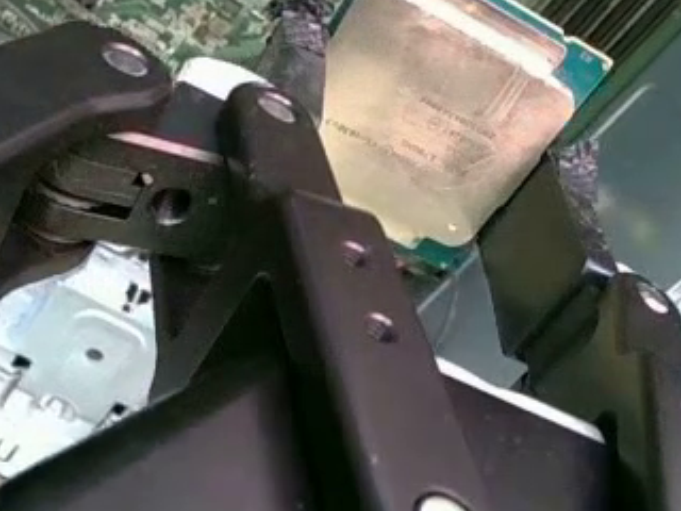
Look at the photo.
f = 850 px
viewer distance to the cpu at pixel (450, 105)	14.1 cm.
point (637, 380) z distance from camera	9.9 cm.
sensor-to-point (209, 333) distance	9.6 cm.
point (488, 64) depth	13.6 cm.
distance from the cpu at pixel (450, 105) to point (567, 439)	6.7 cm.
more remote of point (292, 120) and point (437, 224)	Point (437, 224).
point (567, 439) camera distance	9.1 cm.
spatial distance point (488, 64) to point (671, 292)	13.9 cm.
